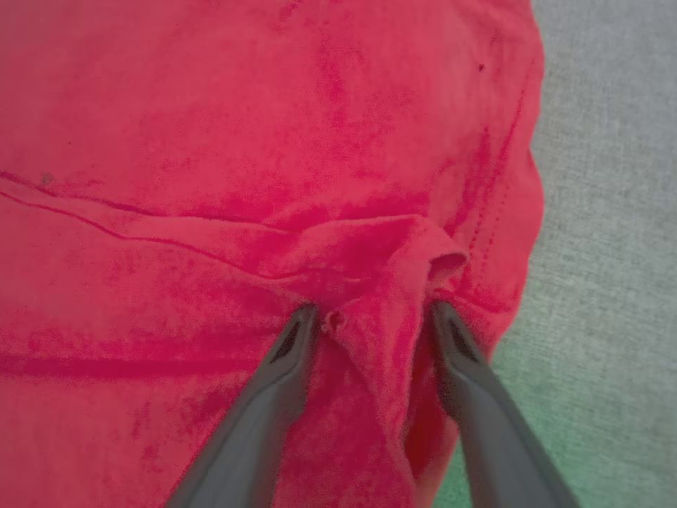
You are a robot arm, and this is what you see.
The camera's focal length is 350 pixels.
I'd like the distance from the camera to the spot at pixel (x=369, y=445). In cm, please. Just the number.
9.1

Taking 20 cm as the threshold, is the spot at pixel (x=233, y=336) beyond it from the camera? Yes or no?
no

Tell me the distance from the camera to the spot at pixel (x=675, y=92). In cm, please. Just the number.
12.2

